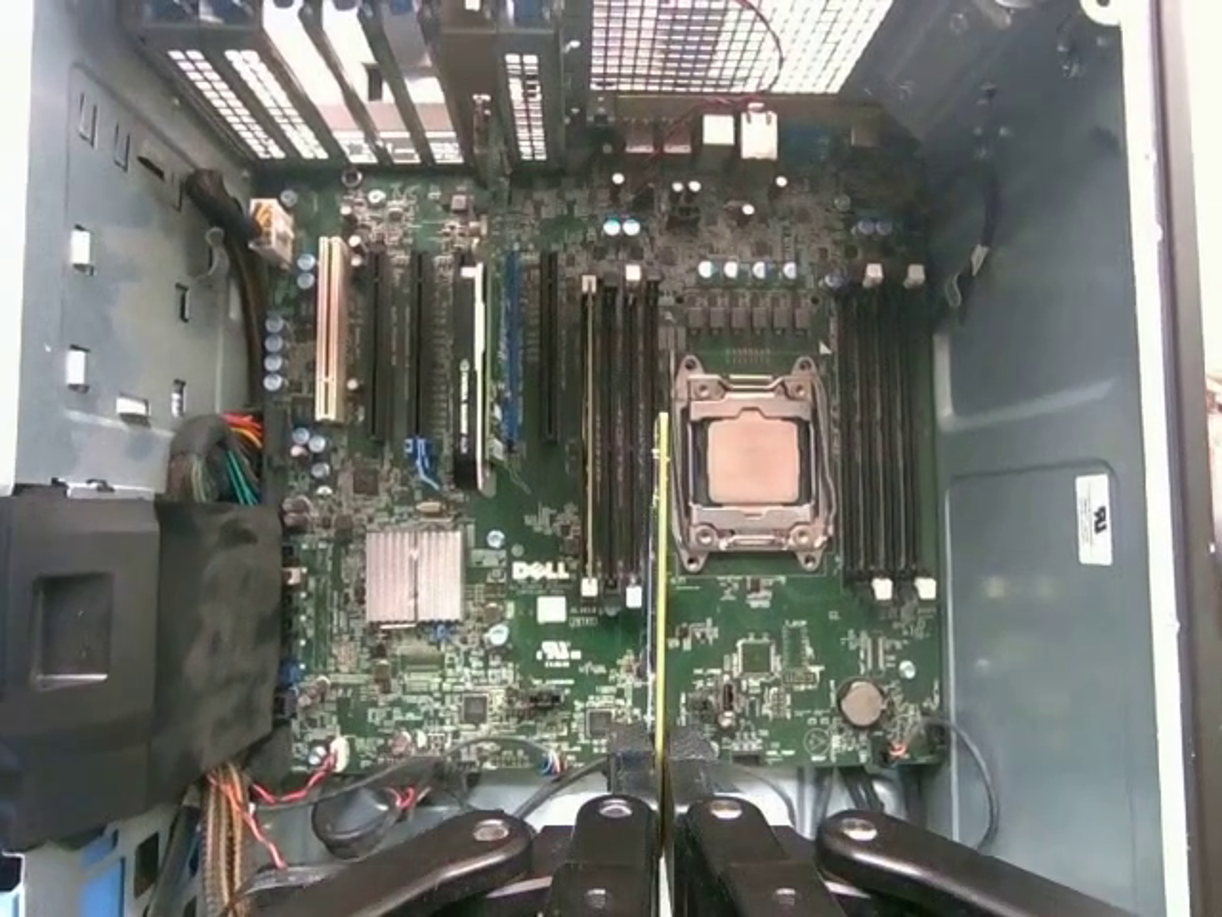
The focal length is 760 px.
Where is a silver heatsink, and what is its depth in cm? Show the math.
Location: (413, 564)
Edge pixels: (367, 577), (463, 577)
Size in pixels = 463 - 367 = 96 px
Real size ≈ 4.3 cm
Depth = focal length * real size / size in pixels = 760 * 4.3 / 96 = 34.0 cm
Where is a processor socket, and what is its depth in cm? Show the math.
Location: (753, 478)
Edge pixels: (754, 377), (754, 551)
Size in pixels = 551 - 377 = 174 px
Real size ≈ 8.3 cm
Depth = focal length * real size / size in pixels = 760 * 8.3 / 174 = 36.3 cm
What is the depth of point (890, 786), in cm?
36.8
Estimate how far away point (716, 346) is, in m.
0.367
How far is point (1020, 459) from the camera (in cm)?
30.0
